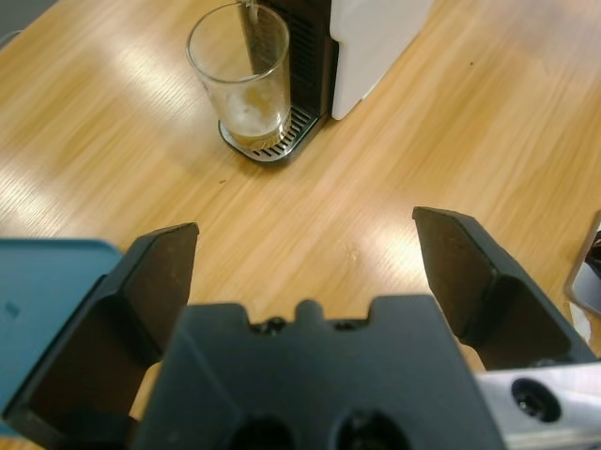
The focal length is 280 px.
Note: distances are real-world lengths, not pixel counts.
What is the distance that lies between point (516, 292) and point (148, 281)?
0.335 feet

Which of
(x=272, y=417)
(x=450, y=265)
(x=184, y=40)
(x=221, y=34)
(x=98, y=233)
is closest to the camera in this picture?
(x=272, y=417)

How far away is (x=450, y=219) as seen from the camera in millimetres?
95

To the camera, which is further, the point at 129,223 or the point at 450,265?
the point at 129,223

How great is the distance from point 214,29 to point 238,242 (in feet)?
0.567

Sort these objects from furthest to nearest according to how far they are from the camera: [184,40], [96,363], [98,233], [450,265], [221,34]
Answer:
[184,40] > [98,233] > [221,34] > [450,265] > [96,363]

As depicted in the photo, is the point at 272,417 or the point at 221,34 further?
the point at 221,34

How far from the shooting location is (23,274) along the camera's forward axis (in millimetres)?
260

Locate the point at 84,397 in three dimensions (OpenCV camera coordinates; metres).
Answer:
(-0.051, 0.035, 0.063)

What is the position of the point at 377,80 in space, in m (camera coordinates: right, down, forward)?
(0.079, -0.183, 0.312)

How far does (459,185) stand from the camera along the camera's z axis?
286 millimetres

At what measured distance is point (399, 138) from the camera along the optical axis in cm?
30.0

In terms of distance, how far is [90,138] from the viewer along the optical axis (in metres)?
0.300

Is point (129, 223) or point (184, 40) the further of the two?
point (184, 40)

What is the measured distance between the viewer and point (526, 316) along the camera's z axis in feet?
0.226

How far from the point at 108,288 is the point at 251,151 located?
0.218 meters

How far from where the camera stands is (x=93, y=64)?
32.4cm

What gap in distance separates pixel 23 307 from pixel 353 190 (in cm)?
33.3

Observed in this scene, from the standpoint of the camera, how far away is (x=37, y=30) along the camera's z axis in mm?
340

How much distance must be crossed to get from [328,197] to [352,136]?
7.6cm

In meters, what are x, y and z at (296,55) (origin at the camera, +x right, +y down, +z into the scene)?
(-0.008, -0.154, 0.228)

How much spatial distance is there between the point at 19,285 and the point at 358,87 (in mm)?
379

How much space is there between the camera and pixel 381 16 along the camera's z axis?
0.221 m
